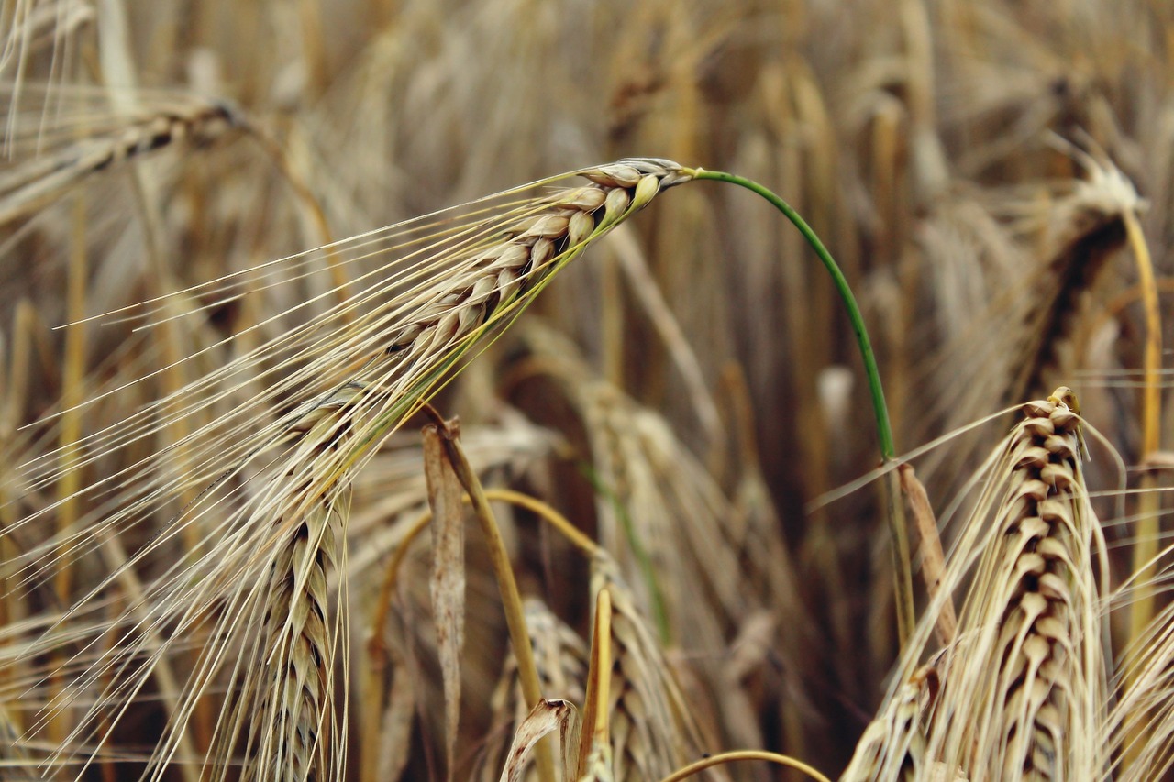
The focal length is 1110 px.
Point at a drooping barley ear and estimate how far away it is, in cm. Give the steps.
Location: (1028, 618)
Edges: (1014, 776), (1060, 389)
Span in pixels = √((1060 - 1014)² + (776 - 389)²) = 390 px
Physical span ≈ 7.4 cm
Depth = focal length · physical span / span in pixels = 1110 · 7.4 / 390 = 21.1 cm
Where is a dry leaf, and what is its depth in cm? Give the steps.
Location: (445, 580)
Edges: (431, 425), (452, 777)
Span in pixels = √((452 - 431)² + (777 - 425)²) = 353 px
Physical span ≈ 7.8 cm
Depth = focal length · physical span / span in pixels = 1110 · 7.8 / 353 = 24.5 cm
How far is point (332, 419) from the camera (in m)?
0.21
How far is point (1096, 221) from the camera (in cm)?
30.3
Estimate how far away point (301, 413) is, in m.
0.21
